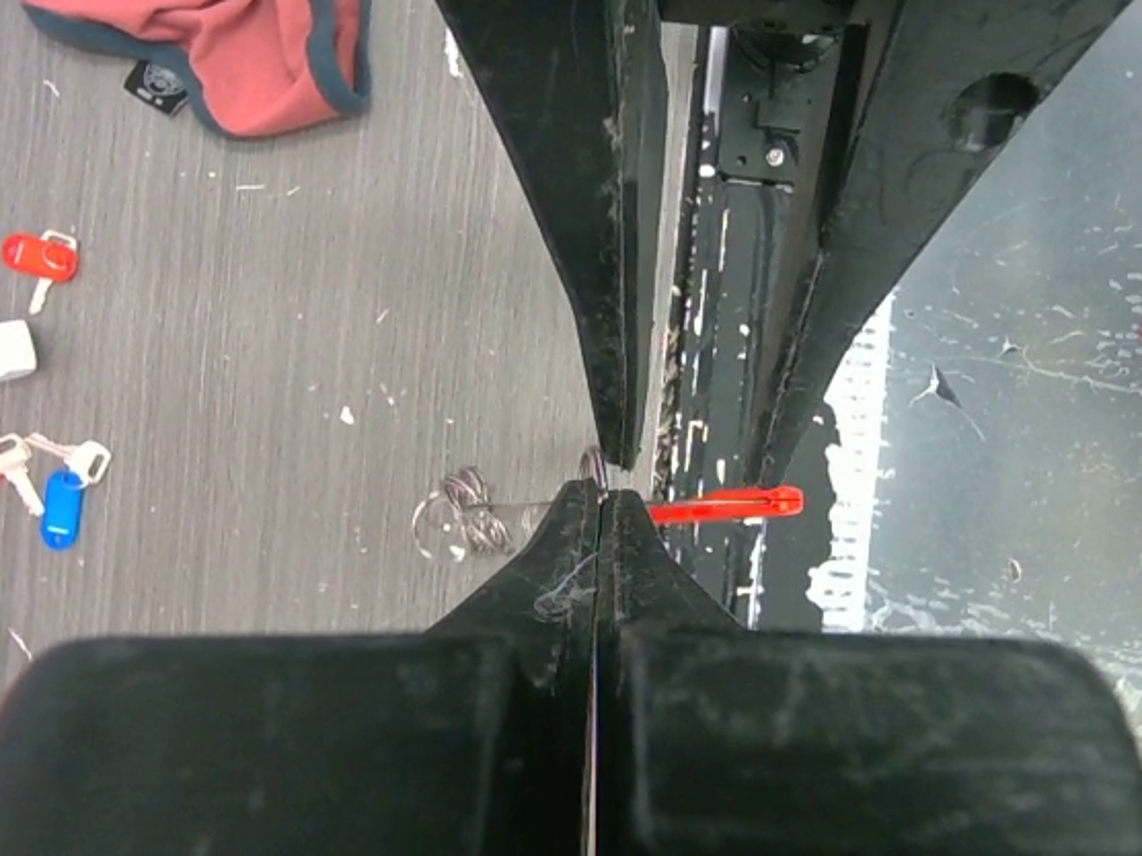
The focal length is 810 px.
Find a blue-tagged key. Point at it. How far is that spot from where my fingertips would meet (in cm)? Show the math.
Where the fingertips would meet: at (594, 495), depth ~ 14.9 cm
Blue-tagged key: at (64, 491), depth ~ 47.9 cm
Ahead = object depth - fingertip depth = 47.9 - 14.9 = 33.0 cm
Right of the fingertips ~ -32.4 cm
Down from the fingertips ~ 3.6 cm
Total distance = sqrt(ahead**2 + right**2 + down**2) = sqrt(33.0**2 + (-32.4)**2 + 3.6**2) = 46.4 cm
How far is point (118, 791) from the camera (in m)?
0.031
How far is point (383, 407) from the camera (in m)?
0.492
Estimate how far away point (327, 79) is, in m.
0.456
